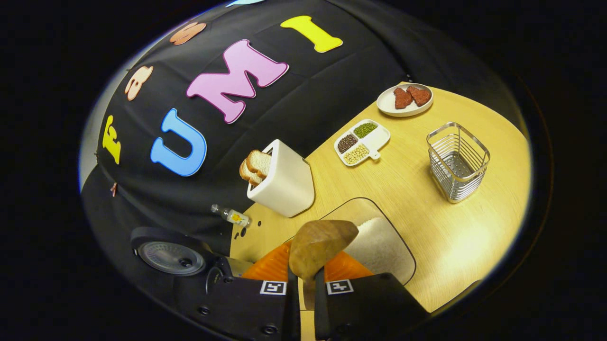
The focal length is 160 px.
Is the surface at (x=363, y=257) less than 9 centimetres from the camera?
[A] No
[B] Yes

[A]

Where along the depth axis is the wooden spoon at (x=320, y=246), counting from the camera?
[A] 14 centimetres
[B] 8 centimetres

[B]

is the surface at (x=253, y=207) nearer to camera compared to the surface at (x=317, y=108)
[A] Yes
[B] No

[B]

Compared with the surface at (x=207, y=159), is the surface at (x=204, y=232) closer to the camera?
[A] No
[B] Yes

[A]

